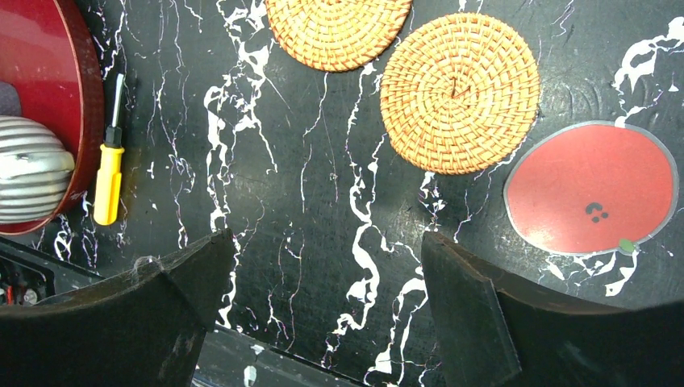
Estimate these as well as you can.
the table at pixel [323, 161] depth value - 27 cm
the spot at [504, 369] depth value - 7 cm
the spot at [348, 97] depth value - 25 cm
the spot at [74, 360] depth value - 6 cm
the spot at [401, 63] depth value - 23 cm
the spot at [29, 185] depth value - 30 cm
